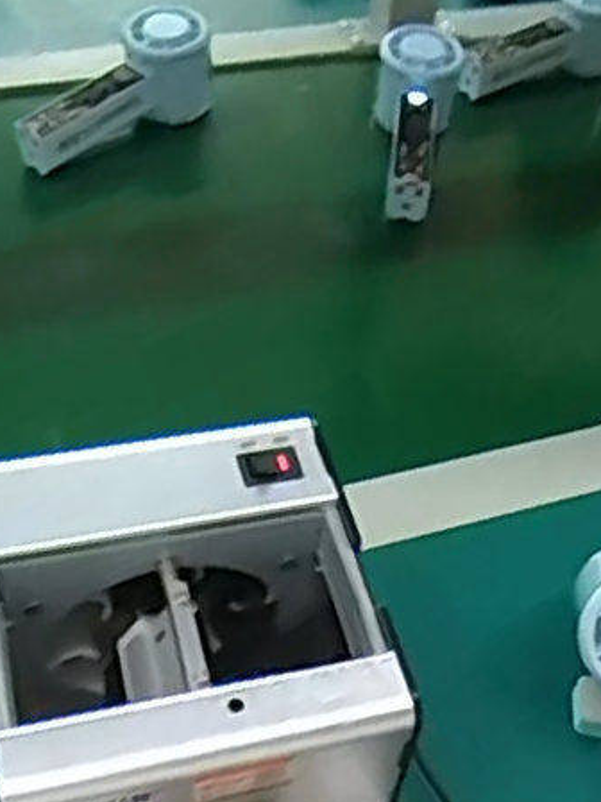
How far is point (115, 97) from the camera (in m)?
0.75
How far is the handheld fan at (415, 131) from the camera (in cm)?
79.3
